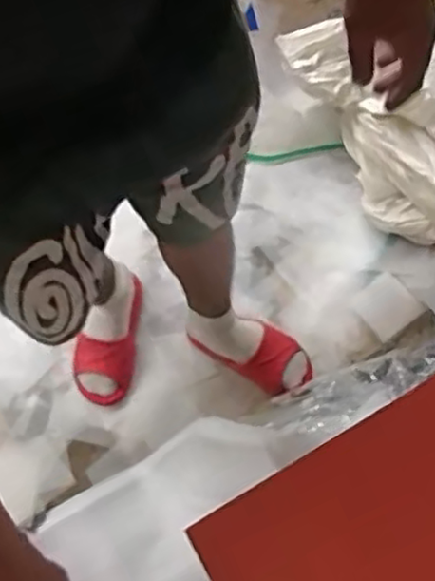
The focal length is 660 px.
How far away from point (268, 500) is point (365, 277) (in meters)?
1.015

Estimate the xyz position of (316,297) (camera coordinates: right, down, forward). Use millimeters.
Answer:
(208, 15, 1354)

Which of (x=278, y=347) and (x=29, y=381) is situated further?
(x=29, y=381)

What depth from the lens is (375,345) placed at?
1.254 meters

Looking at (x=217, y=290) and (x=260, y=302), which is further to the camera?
(x=260, y=302)

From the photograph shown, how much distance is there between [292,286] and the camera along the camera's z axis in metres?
1.367

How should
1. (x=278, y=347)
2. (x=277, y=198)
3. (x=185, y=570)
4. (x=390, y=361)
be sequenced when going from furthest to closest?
(x=277, y=198)
(x=278, y=347)
(x=390, y=361)
(x=185, y=570)

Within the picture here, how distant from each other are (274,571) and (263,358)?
92.6 cm

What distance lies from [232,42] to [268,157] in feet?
2.601

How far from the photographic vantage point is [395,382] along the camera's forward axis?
3.448 ft

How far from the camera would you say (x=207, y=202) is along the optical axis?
83.6 cm

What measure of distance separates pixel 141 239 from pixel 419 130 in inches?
23.81

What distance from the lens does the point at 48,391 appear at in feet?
4.494

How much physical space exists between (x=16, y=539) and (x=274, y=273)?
93.5 centimetres

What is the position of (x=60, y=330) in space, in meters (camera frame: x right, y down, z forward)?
(-0.194, 0.053, 0.879)

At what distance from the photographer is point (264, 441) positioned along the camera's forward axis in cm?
64.0

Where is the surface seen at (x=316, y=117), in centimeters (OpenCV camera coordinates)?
(21.8, -37.2, 143.3)

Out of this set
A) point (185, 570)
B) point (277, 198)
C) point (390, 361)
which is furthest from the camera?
point (277, 198)

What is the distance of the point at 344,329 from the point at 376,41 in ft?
2.634

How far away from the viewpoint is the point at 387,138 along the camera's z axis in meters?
1.304

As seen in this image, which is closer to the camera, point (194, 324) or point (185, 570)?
point (185, 570)

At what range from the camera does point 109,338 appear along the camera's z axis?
128.0 cm

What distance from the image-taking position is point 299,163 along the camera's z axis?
144.0cm
